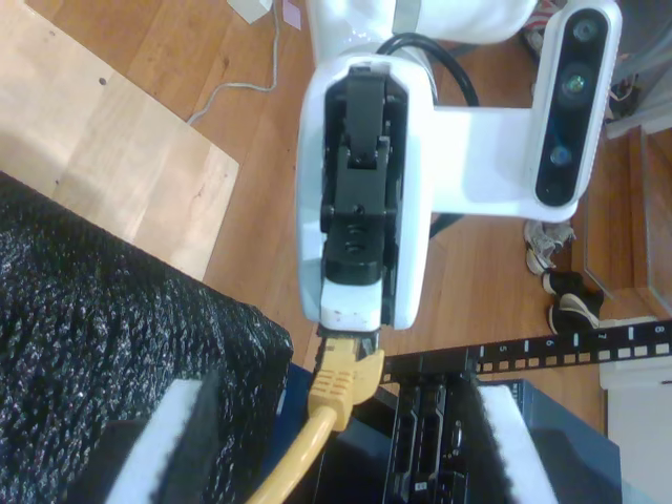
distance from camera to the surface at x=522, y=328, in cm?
280cm
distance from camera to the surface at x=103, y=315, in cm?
51cm
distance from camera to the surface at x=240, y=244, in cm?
174cm
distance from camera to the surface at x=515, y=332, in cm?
275cm
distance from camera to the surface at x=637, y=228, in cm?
316cm
